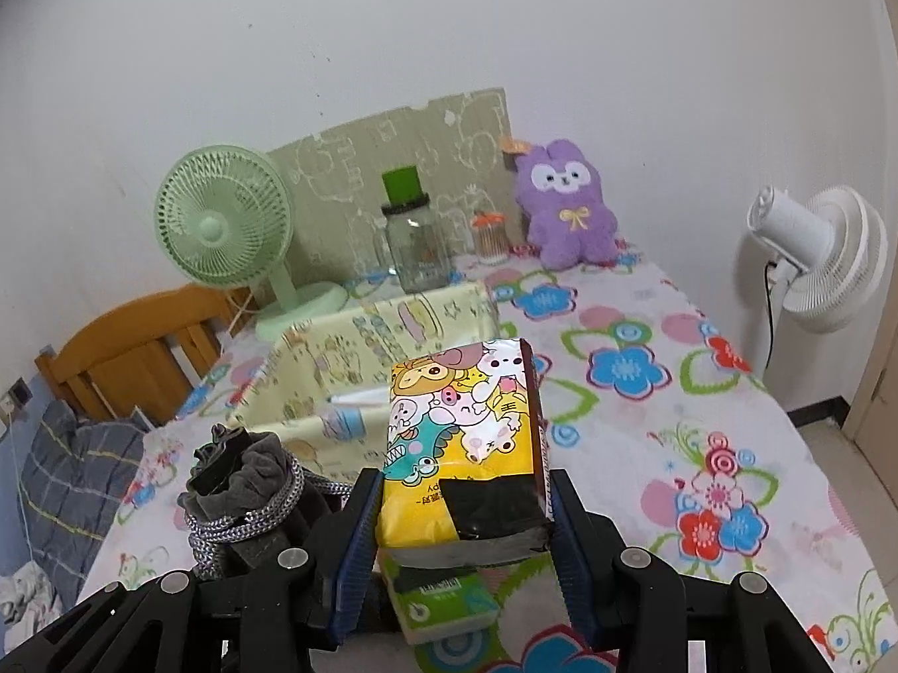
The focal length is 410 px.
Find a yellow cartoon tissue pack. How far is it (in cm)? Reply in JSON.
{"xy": [464, 489], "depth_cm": 10.3}
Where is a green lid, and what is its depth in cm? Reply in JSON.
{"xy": [401, 181], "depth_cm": 51.3}
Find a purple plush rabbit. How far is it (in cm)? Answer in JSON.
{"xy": [560, 190], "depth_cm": 53.5}
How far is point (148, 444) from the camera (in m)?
0.648
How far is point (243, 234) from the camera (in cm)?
45.5
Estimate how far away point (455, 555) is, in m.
0.100
